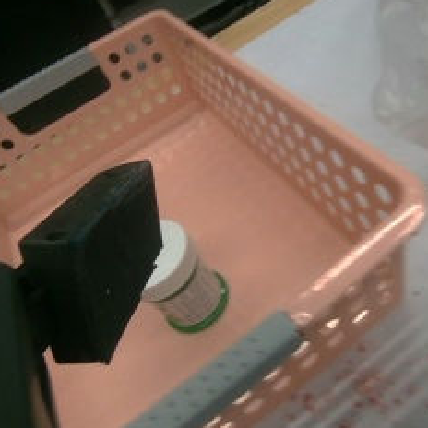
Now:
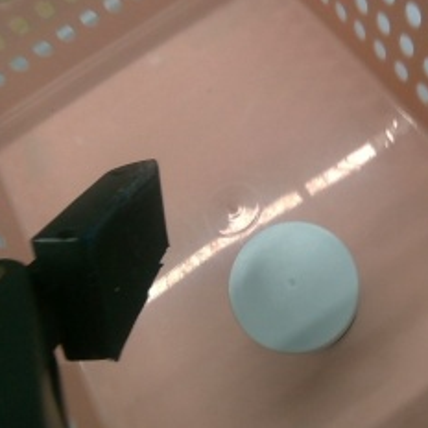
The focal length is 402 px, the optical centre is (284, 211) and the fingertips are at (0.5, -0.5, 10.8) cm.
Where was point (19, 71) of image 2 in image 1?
[37, 179]
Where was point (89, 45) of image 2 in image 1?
[83, 161]
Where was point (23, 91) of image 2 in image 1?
[38, 192]
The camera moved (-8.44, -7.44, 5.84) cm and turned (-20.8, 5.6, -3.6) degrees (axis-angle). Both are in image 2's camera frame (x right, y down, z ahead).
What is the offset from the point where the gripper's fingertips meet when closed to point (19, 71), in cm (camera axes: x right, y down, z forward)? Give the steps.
Match in image 1: (37, 179)
Lens distortion: small
Corrected for the turn = (37, 179) rotated by (20.8, -5.6, 3.6) degrees = (-47, -9)
Parallax in y = -9 - 71 = -80 px
Pixels from centre = -9 - 211 = -220 px
Depth = (focal length × move down - pixels from centre × move ahead) / parallax = (402 × (-7.44) - (-220) × 5.84) / (-80) = (-2990.88 - (-1284.8)) / (-80) = -1706.08 / (-80) = 21.3 cm
Right of the camera ≈ -14.2 cm
Down from the camera ≈ -7.6 cm
From the fingertips = (right, down, depth) - fingertips = (-14.2, -7.6, 21.3) - (0.5, -0.5, 10.8) = (-14.7, -7.1, 10.5) cm
Between the fingers? no
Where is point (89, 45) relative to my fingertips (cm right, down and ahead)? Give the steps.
Match in image 1: (83, 161)
Lens distortion: small
Corrected for the turn = (83, 161) rotated by (20.8, -5.6, 3.6) degrees = (9, -28)
Parallax in x = 9 - 89 = -80 px
Pixels from centre = 9 - 284 = -275 px
Depth = (focal length × move right - pixels from centre × move ahead) / parallax = (402 × (-8.44) - (-275) × 5.84) / (-80) = (-3392.88 - (-1606)) / (-80) = -1786.88 / (-80) = 22.3 cm
Right of the camera ≈ -10.9 cm
Down from the camera ≈ -9.3 cm
From the fingertips = (right, down, depth) - fingertips = (-10.9, -9.3, 22.3) - (0.5, -0.5, 10.8) = (-11.4, -8.8, 11.5) cm
Between the fingers? no
